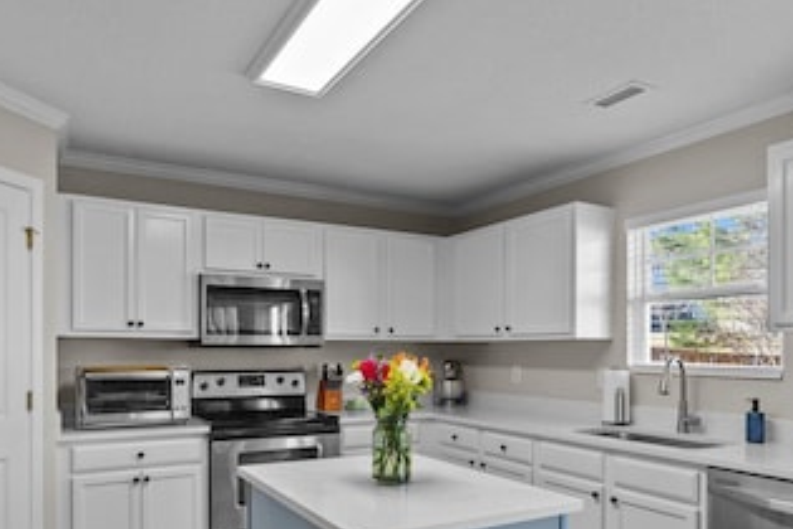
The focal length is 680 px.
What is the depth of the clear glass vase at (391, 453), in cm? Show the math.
Edge pixels: (391, 415), (391, 485)
Real span ≈ 21.5 cm
Apparent span = 485 - 415 = 70 px
Depth = focal length · real span / apparent span = 680 · 21.5 / 70 = 208.9 cm
